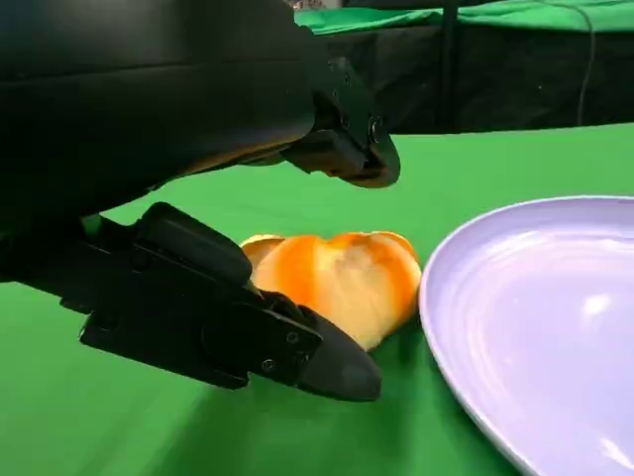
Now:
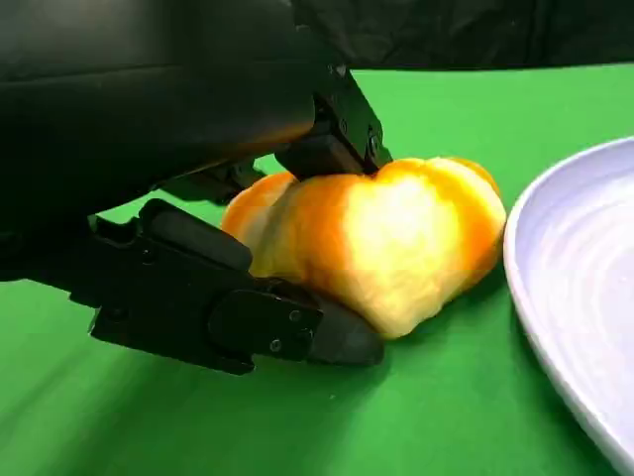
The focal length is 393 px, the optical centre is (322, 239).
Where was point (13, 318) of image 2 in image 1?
[30, 383]
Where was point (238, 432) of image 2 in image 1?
[249, 452]
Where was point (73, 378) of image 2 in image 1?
[104, 427]
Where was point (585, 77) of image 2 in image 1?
[485, 149]
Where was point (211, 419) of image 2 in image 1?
[227, 445]
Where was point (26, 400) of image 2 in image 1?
[66, 449]
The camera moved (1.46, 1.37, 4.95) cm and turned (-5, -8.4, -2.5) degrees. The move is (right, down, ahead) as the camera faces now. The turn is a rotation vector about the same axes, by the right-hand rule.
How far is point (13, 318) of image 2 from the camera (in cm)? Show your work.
Same point in image 1: (30, 383)
Lens distortion: small
Without the rotation = (30, 383) rotated by (5, 8.4, 2.5) degrees = (112, 324)
Shift in x = 112 - 13 = 99 px
Pixels from centre = 112 - 322 = -210 px
Depth = (focal length * move right - pixels from centre * move ahead) / shift = (393 * 1.46 - (-210) * 4.95) / 99 = (573.78 - (-1039.5)) / 99 = 1613.28 / 99 = 16.3 cm
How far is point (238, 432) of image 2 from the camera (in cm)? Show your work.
Same point in image 1: (249, 452)
Lens distortion: small
Without the rotation = (249, 452) rotated by (5, 8.4, 2.5) degrees = (301, 404)
Shift in x = 301 - 238 = 63 px
Pixels from centre = 301 - 322 = -21 px
Depth = (focal length * move right - pixels from centre * move ahead) / shift = (393 * 1.46 - (-21) * 4.95) / 63 = (573.78 - (-103.95)) / 63 = 677.73 / 63 = 10.8 cm
